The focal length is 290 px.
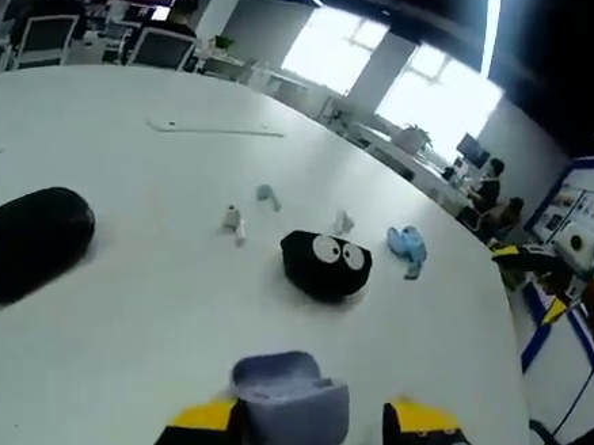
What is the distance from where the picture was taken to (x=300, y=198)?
339mm

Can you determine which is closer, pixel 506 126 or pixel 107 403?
pixel 107 403

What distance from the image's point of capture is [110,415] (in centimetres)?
7.9

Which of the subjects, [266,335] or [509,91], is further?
[509,91]

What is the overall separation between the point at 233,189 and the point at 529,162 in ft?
16.218

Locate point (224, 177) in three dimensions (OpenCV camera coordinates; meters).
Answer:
(-0.078, -0.050, 0.299)

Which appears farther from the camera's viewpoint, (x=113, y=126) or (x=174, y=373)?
(x=113, y=126)

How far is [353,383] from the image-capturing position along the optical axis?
5.93 inches

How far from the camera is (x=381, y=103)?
14.587ft

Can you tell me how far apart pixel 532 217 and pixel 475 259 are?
424.9cm

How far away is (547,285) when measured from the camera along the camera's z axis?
0.315m

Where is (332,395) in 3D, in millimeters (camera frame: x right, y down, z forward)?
(14, 71, 101)

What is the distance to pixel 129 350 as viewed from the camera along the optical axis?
10.9cm

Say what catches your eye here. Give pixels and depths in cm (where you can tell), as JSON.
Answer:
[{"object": "white table", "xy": [115, 346], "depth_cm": 10.6}, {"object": "lavender earbud case", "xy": [292, 406], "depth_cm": 9.1}, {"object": "white earbud", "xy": [233, 220], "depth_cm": 22.2}, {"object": "pale earbud", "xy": [343, 221], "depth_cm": 32.3}, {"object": "black oval case", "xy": [29, 242]}]

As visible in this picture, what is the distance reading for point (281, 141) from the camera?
526mm

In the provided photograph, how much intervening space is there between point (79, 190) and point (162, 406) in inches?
6.99

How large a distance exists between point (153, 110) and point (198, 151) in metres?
0.160

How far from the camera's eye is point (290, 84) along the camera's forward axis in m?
4.504
